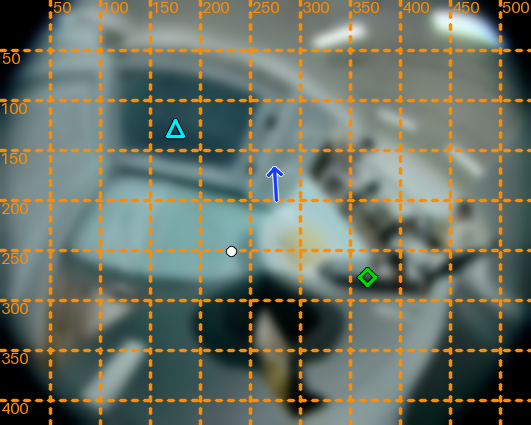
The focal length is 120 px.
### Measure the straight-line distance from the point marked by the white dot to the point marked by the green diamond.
It comes to 208 millimetres.

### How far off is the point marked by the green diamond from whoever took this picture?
About 126 millimetres.

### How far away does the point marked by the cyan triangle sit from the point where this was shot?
324 millimetres, roughly.

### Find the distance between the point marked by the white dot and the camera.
Depth: 203 millimetres.

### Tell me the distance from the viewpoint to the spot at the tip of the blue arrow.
That's 240 millimetres.

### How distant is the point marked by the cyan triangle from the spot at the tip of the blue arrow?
About 383 millimetres apart.

